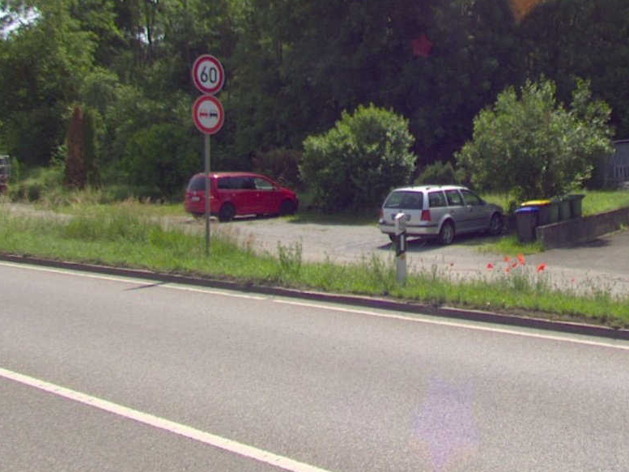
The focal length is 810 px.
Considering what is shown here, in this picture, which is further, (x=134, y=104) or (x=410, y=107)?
(x=134, y=104)

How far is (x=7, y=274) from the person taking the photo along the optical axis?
526 inches

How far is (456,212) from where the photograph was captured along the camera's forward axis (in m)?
20.7

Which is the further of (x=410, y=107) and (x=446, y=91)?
(x=410, y=107)

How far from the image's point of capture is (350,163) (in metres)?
27.7

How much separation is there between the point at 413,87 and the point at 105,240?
72.1ft

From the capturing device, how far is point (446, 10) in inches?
1413

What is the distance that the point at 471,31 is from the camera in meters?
36.2

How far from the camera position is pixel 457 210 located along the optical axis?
68.0ft

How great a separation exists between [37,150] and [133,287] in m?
46.2

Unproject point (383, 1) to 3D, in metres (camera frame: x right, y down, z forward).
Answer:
(3.22, -10.65, 36.86)

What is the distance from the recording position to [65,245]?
51.4 feet

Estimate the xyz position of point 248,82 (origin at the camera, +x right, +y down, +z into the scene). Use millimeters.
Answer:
(-3867, -8791, 47610)

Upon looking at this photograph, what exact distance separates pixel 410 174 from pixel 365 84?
10.9 meters

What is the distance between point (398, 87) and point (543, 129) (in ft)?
52.2

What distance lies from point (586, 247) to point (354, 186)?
10.1 m

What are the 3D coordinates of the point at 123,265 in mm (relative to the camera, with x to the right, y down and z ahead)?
(-2917, 417, 12918)

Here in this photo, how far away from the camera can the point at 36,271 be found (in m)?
13.9

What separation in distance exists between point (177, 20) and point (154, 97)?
647 inches

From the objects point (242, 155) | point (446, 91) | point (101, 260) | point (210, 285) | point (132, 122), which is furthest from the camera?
point (132, 122)

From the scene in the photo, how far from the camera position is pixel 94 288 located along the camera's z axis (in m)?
11.5

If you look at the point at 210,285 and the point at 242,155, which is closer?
the point at 210,285

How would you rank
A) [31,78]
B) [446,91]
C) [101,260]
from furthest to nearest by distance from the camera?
1. [31,78]
2. [446,91]
3. [101,260]
